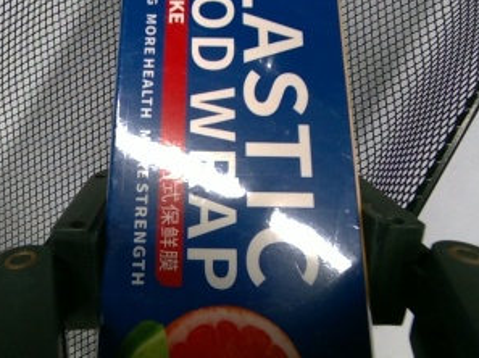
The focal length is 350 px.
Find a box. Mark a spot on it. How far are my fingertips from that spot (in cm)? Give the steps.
Where the fingertips would meet: at (219, 184), depth ≈ 11.2 cm
Box: at (237, 133), depth ≈ 6.3 cm
Forward = object depth - fingertip depth = 6.3 - 11.2 = -4.9 cm
Right of the fingertips ≈ 0.0 cm
Down from the fingertips ≈ -1.2 cm
Straight-line distance = √(forward² + right² + down²) = √((-4.9)² + 0.0² + (-1.2)²) = 5.0 cm
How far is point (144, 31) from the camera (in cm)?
6.8
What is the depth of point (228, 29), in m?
0.068
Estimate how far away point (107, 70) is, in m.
0.182
